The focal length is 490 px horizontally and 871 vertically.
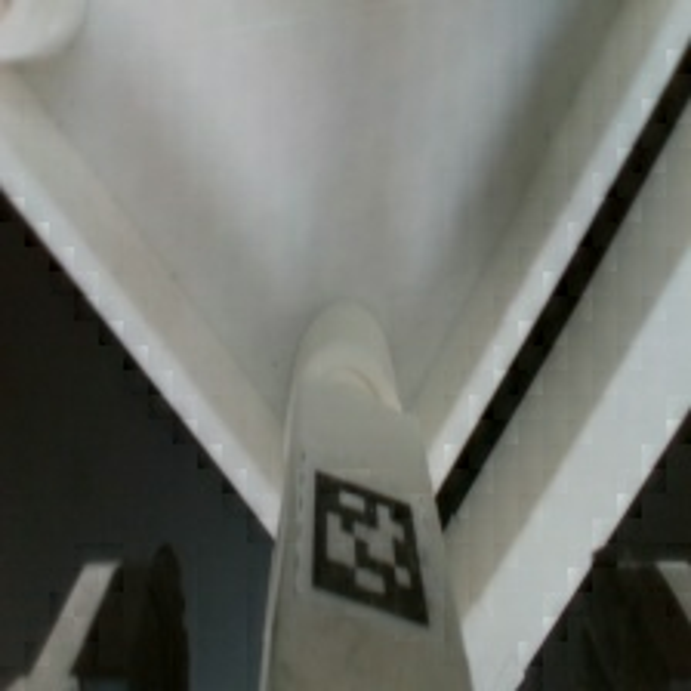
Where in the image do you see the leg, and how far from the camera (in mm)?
(365,510), 94 mm

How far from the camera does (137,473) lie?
6.57 inches

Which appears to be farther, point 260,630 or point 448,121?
point 260,630

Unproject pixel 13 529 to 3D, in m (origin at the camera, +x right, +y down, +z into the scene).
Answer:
(-0.117, 0.037, 0.169)

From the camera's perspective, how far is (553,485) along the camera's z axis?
0.138m

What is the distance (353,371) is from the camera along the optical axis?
137 millimetres

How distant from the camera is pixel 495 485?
15.7 cm

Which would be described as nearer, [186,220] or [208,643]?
[186,220]

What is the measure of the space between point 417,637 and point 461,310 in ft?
0.286

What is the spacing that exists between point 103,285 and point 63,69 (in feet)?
0.140

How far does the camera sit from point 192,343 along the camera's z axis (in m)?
0.144

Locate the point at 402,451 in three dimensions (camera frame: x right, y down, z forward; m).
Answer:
(0.012, 0.014, 0.109)

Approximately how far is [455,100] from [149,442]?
0.385 feet

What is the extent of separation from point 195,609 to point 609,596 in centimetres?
14.1

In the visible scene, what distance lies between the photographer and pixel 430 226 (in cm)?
15.2

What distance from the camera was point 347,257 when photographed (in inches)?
6.03

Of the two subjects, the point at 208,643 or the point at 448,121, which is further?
the point at 208,643

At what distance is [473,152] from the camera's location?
0.149 metres
